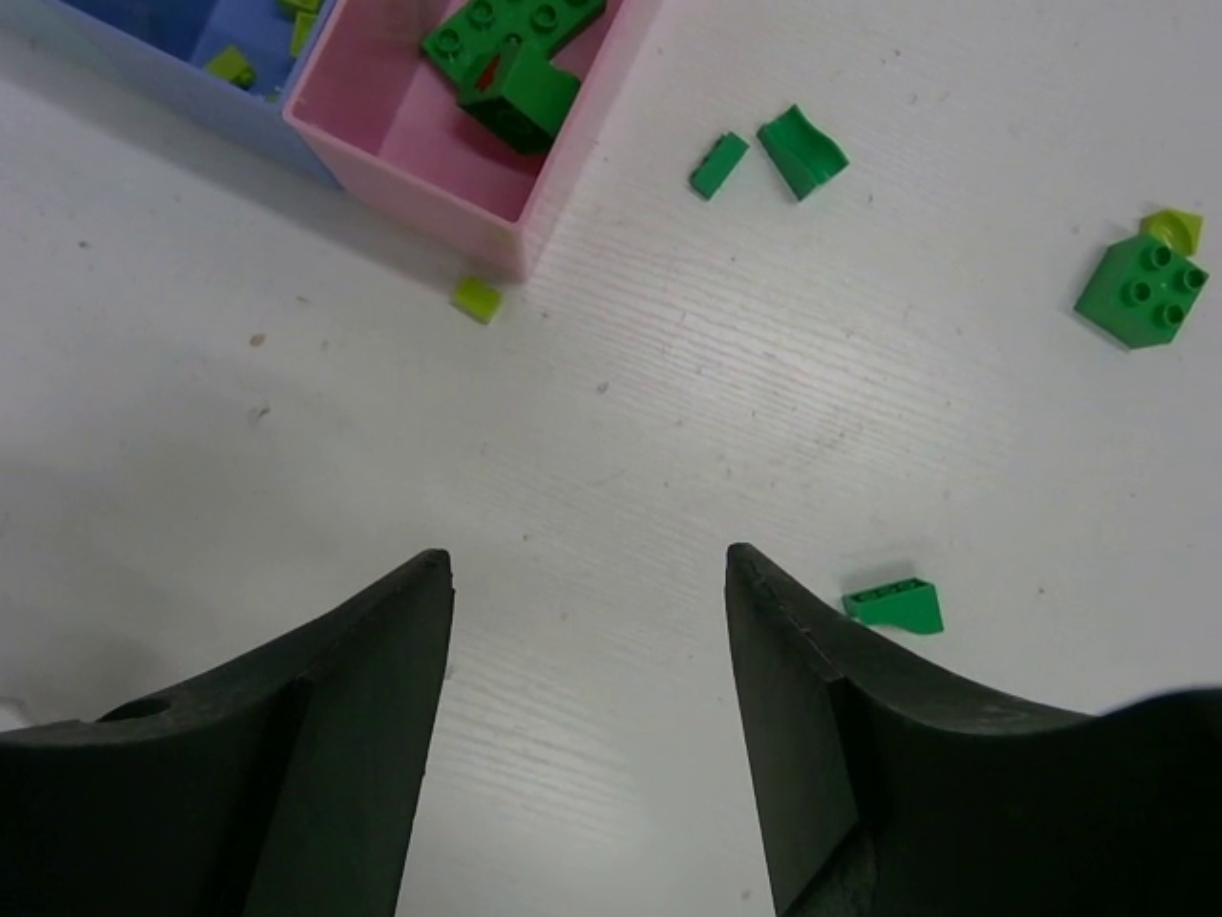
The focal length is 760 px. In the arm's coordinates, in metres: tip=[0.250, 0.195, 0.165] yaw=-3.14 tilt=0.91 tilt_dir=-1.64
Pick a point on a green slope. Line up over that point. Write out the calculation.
Green slope: pixel (894, 606)
Spot straight below the gripper: (571, 525)
Gap right in the image ≈ 0.122 m
Gap up in the image ≈ -0.032 m
Image right, in the arm's axes = (cos(yaw), sin(yaw)) = (cos(-3.14), sin(-3.14)) = (-1.000, -0.002)
Image up, in the arm's axes = (-sin(yaw), cos(yaw)) = (0.002, -1.000)
Move = gap right * image right + gap up * image up = 0.122 * (-1.000, -0.002) + (-0.032) * (0.002, -1.000) = (-0.122, 0.032) m
Target = tip + move = (0.250, 0.195) + (-0.122, 0.032) = (0.128, 0.227) m
Distance to move = sqrt((-0.122)^2 + 0.032^2) = 0.126 m
Already lined up (within 0.02 m)? 0.126 >= 0.02, so no
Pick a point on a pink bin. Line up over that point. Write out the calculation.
Pink bin: pixel (478, 180)
Spot straight below the gripper: (571, 525)
Gap right in the image ≈ -0.034 m
Gap up in the image ≈ 0.130 m
Image right, in the arm's axes = (cos(yaw), sin(yaw)) = (cos(-3.14), sin(-3.14)) = (-1.000, -0.002)
Image up, in the arm's axes = (-sin(yaw), cos(yaw)) = (0.002, -1.000)
Move = gap right * image right + gap up * image up = -0.034 * (-1.000, -0.002) + 0.130 * (0.002, -1.000) = (0.034, -0.130) m
Target = tip + move = (0.250, 0.195) + (0.034, -0.130) = (0.284, 0.065) m
Distance to move = sqrt(0.034^2 + (-0.130)^2) = 0.134 m
Already lined up (within 0.02 m)? 0.134 >= 0.02, so no
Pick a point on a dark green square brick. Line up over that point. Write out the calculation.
Dark green square brick: pixel (1140, 291)
Spot straight below the gripper: (571, 525)
Gap right in the image ≈ 0.219 m
Gap up in the image ≈ 0.088 m
Image right, in the arm's axes = (cos(yaw), sin(yaw)) = (cos(-3.14), sin(-3.14)) = (-1.000, -0.002)
Image up, in the arm's axes = (-sin(yaw), cos(yaw)) = (0.002, -1.000)
Move = gap right * image right + gap up * image up = 0.219 * (-1.000, -0.002) + 0.088 * (0.002, -1.000) = (-0.219, -0.088) m
Target = tip + move = (0.250, 0.195) + (-0.219, -0.088) = (0.031, 0.107) m
Distance to move = sqrt((-0.219)^2 + (-0.088)^2) = 0.236 m
Already lined up (within 0.02 m)? 0.236 >= 0.02, so no
